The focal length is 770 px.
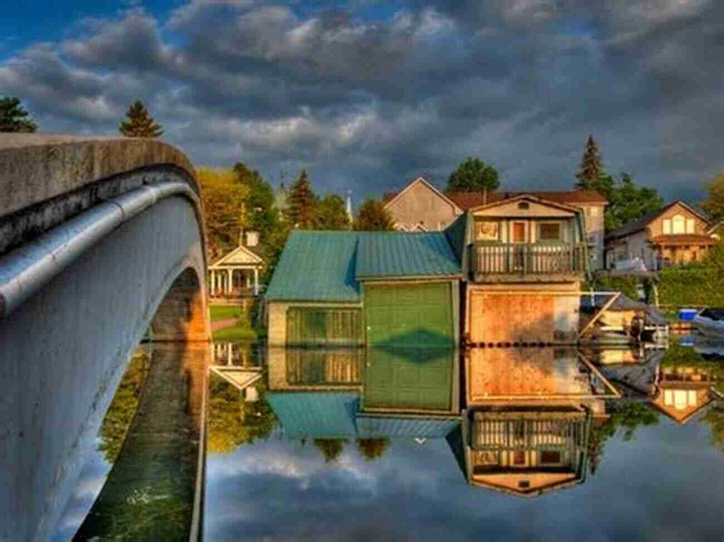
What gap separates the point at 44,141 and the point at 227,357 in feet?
86.9

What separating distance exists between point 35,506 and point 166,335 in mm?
24281

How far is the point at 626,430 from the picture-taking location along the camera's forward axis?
51.8ft

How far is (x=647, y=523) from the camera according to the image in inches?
383

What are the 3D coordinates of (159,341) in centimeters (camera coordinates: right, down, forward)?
(-701, 243, 2673)

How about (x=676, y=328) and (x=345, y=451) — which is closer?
(x=345, y=451)

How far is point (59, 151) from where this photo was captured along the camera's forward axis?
336 cm

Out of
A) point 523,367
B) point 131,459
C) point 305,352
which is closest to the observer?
point 131,459

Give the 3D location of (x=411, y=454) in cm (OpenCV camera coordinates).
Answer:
(90, 333, 1397)

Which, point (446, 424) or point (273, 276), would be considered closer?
point (446, 424)

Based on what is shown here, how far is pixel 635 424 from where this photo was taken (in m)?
16.5

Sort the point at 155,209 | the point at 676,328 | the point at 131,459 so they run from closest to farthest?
the point at 155,209 < the point at 131,459 < the point at 676,328

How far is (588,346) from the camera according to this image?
34.1 m

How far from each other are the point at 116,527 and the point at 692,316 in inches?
1783

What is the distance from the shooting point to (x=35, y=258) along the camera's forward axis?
285 centimetres

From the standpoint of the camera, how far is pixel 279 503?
35.2 ft

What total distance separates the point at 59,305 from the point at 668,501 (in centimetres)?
951

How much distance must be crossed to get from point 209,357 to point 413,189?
48.0 metres

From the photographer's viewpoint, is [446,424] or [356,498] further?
[446,424]

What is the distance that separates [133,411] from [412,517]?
7.79 metres

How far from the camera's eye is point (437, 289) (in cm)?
3309

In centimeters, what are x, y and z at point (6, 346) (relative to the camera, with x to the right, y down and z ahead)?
(-132, 28, 286)

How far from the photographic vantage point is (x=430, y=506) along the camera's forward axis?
10625 millimetres
